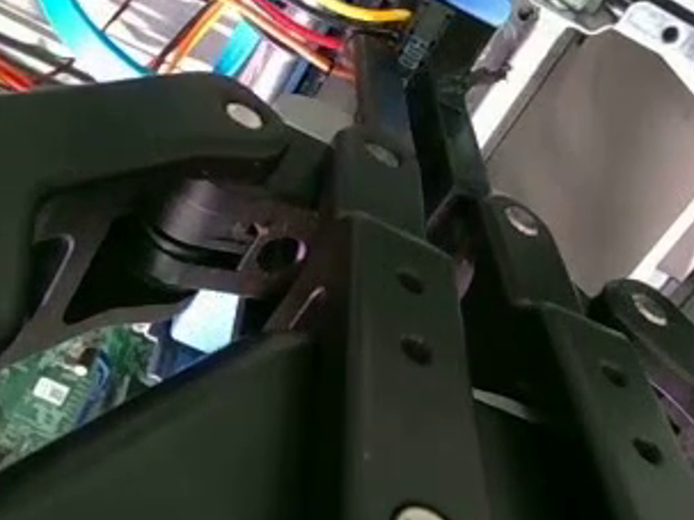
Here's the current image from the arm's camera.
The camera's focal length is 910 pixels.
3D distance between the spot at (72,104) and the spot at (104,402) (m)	0.29
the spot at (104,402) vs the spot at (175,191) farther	spot at (104,402)
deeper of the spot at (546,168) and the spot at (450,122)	spot at (546,168)
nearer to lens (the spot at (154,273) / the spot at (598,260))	spot at (154,273)
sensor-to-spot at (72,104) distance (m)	0.10
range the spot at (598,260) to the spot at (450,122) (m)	0.10
